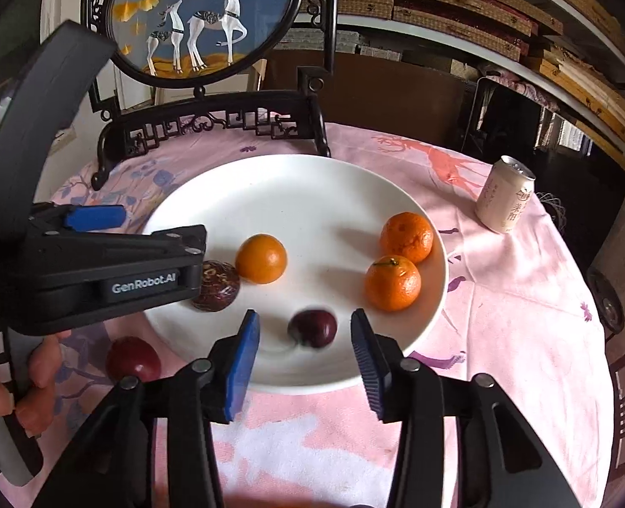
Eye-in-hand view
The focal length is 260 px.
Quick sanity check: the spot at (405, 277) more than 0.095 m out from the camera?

yes

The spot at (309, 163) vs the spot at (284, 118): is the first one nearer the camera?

yes

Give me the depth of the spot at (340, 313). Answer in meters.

The spot at (340, 313) sits about 0.185 m away.

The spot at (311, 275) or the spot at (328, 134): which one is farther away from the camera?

The spot at (328, 134).

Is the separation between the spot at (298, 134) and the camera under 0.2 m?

no

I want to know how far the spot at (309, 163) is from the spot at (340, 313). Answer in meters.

Looks like 0.183 m.

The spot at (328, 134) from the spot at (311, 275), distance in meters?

0.328 m

